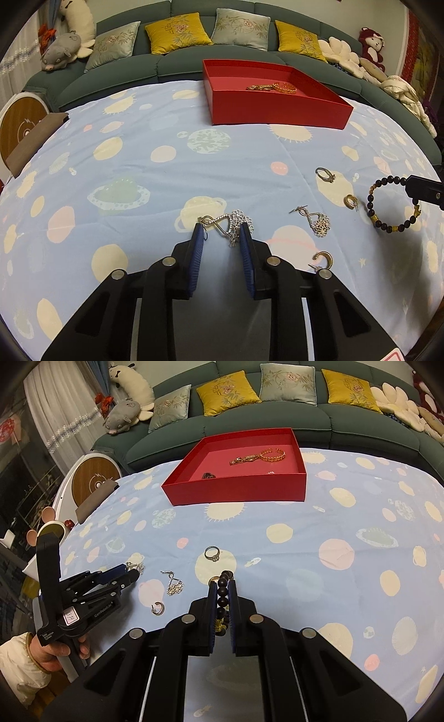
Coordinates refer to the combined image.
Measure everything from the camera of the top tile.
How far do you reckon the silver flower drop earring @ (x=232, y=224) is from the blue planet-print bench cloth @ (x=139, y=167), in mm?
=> I get 114mm.
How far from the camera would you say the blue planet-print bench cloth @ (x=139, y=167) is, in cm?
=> Roughly 16.7cm from the viewpoint.
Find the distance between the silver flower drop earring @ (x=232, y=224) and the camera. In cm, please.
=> It's about 13.1cm away.
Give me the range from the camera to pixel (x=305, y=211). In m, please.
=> It's 0.139m away.
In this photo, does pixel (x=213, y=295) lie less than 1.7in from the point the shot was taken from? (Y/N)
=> N.
